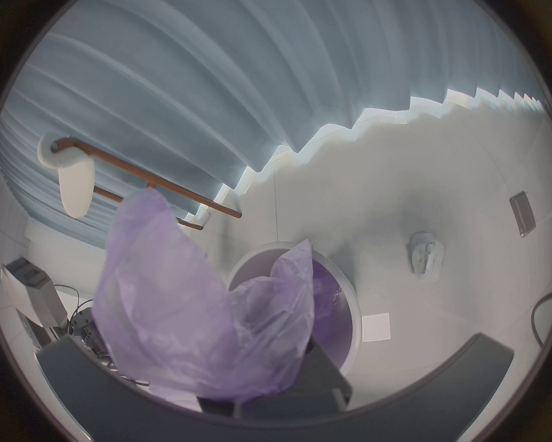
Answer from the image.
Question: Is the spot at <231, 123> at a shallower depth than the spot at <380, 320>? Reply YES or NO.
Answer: NO

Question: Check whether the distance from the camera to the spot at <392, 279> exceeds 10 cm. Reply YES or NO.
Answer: YES

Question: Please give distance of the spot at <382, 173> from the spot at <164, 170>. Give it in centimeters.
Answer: ~88.0 cm

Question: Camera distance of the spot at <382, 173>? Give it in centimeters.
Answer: ~37.9 cm

